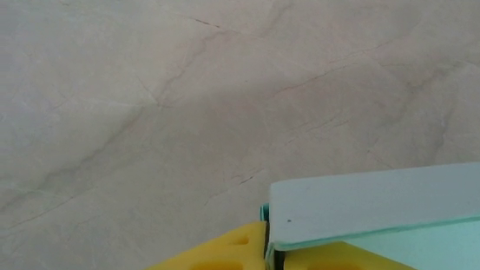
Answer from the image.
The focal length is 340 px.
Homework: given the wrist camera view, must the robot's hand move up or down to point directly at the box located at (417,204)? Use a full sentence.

In this camera frame, the fingers aim at the box located at (417,204) once they move up.

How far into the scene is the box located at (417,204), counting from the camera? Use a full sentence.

The box located at (417,204) is at a depth of 3.2in.

